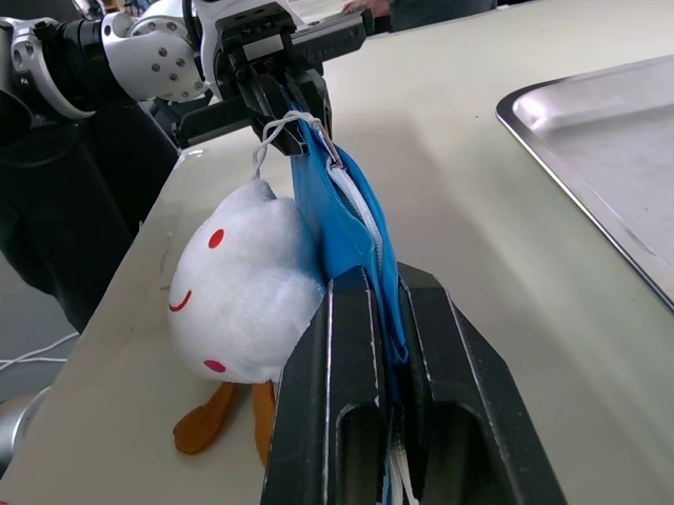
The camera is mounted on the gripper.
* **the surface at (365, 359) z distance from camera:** 2.5in
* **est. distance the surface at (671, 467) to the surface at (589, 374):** 1.3in
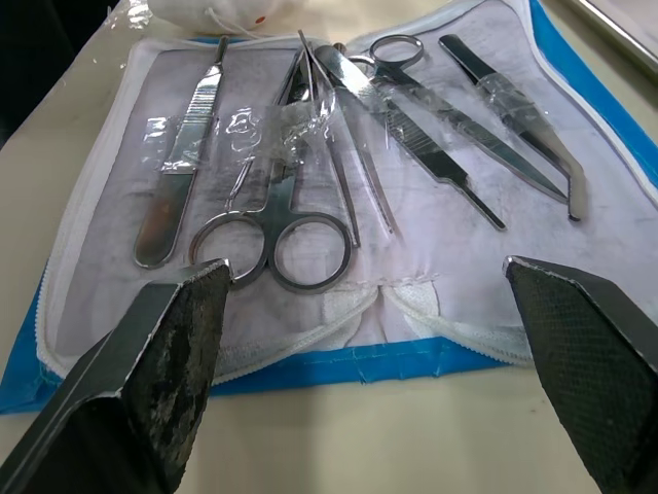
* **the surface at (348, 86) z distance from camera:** 6.2in
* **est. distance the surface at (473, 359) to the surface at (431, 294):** 0.7in
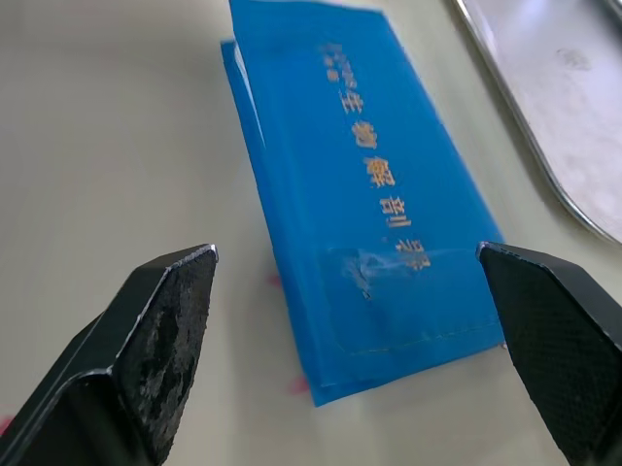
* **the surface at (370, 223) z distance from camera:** 5.2in
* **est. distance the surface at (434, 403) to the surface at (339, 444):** 1.3in
